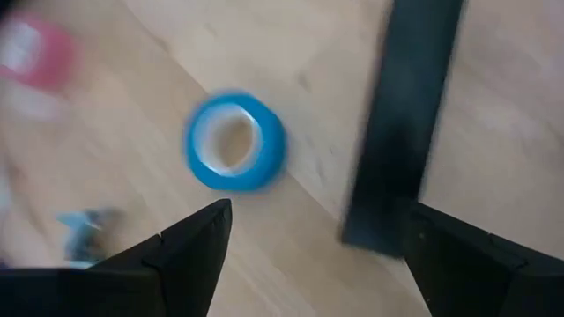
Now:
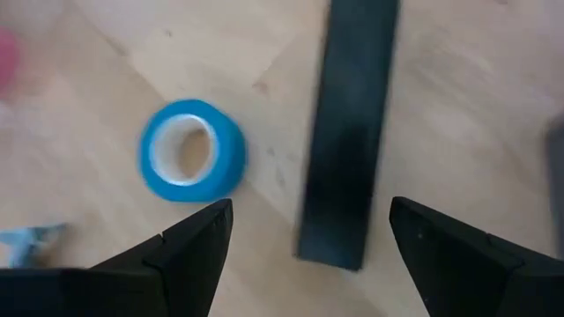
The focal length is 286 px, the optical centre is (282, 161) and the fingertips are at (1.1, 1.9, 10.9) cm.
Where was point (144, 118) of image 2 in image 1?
[187, 111]
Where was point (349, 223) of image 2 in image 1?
[393, 214]
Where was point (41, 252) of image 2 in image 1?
[94, 233]
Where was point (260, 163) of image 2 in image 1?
[300, 155]
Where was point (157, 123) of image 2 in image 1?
[202, 116]
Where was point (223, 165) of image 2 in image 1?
[264, 157]
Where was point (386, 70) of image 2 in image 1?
[444, 70]
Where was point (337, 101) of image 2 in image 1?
[390, 99]
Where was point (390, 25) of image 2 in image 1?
[454, 24]
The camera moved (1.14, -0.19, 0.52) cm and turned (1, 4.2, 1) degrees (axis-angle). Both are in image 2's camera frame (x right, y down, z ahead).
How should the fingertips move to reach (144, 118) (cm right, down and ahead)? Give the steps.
In image 1: (187, 111)
Lens distortion: small
Without the rotation = (187, 111) rotated by (-1, -4.2, -1) degrees = (163, 117)
Shift in x = 163 - 144 = 19 px
Pixels from centre = 163 - 282 = -119 px
Depth = (focal length · move right - pixels from centre · move ahead) / shift = (286 · 1.14 - (-119) · 0.52) / 19 = (326.04 - (-61.88)) / 19 = 387.92 / 19 = 20.4 cm
Right of the camera ≈ -10.0 cm
Down from the camera ≈ -3.1 cm
From the fingertips = (right, down, depth) - fingertips = (-10.0, -3.1, 20.4) - (1.1, 1.9, 10.9) = (-11.1, -5.0, 9.5) cm
Is that point where the fingertips would close? no
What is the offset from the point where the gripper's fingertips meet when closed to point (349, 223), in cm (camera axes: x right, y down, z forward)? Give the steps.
In image 1: (393, 214)
Lens distortion: small
Without the rotation = (393, 214) rotated by (-1, -4.2, -1) degrees = (371, 216)
Shift in x = 371 - 349 = 22 px
Pixels from centre = 371 - 282 = 89 px
Depth = (focal length · move right - pixels from centre · move ahead) / shift = (286 · 1.14 - 89 · 0.52) / 22 = (326.04 - 46.28) / 22 = 279.76 / 22 = 12.7 cm
Right of the camera = (x - centre x) · depth / focal length = (349 - 282) · 12.7 / 286 = 3.0 cm
Down from the camera = (y - centre y) · depth / focal length = (223 - 161) · 12.7 / 286 = 2.8 cm
From the fingertips = (right, down, depth) - fingertips = (3.0, 2.8, 12.7) - (1.1, 1.9, 10.9) = (1.9, 0.9, 1.8) cm
Is that point where the fingertips would close? maybe
